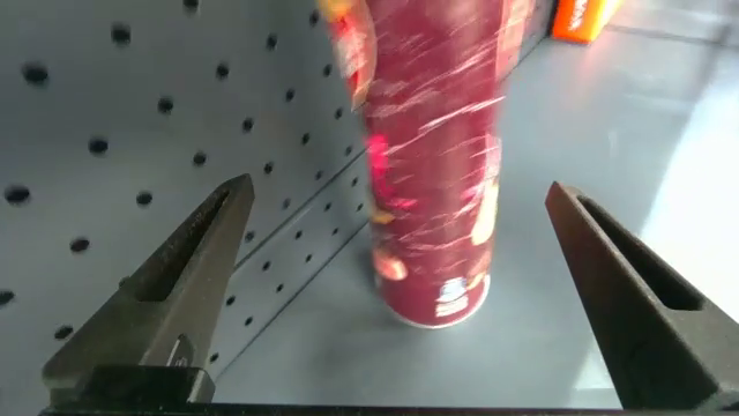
Work out how far the spot at pixel (467, 270) is from the camera's viewpoint.

17.9 centimetres

Camera-to-spot at pixel (275, 378) range?

20.1 centimetres

Depth of the spot at pixel (206, 82) from the viewer?

13.6 centimetres

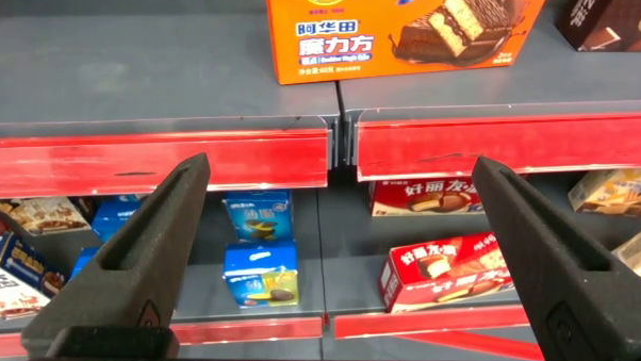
Work out how far the spot at pixel (66, 102) is from the camera's viewpoint.

22.9 centimetres

Camera-to-spot at pixel (311, 329) range?

55.8 centimetres

Depth of the spot at pixel (144, 80) from the viewer?

24.5 centimetres

